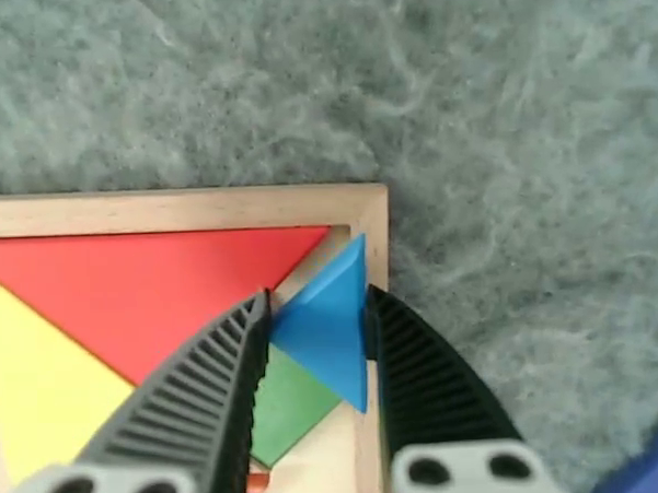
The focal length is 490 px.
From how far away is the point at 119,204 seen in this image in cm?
12.5

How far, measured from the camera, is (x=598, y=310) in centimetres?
14.2

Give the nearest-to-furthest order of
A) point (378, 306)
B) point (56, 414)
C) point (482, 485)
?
1. point (482, 485)
2. point (378, 306)
3. point (56, 414)

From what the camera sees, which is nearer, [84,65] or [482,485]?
[482,485]

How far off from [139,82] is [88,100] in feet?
0.047

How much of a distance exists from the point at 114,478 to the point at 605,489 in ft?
0.493

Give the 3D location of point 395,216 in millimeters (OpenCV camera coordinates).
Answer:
(18, -8, 135)

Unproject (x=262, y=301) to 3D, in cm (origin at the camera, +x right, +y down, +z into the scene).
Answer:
(-1.6, 1.3, 12.1)

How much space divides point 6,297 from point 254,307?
68 millimetres

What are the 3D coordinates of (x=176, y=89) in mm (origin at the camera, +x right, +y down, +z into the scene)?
(-39, -40, 127)

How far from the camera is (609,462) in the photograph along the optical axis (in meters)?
0.154

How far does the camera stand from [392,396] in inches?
3.56

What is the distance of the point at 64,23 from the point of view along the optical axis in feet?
0.407

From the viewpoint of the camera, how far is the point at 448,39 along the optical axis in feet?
0.408

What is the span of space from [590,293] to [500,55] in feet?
0.232

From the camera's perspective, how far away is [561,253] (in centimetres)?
13.8

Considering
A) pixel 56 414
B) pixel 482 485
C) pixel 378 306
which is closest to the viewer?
pixel 482 485

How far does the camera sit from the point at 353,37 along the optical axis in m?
0.124

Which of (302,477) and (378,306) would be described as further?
(302,477)

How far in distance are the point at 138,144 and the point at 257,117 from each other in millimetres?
32

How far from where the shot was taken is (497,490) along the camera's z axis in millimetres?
68

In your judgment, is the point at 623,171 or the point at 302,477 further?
the point at 302,477
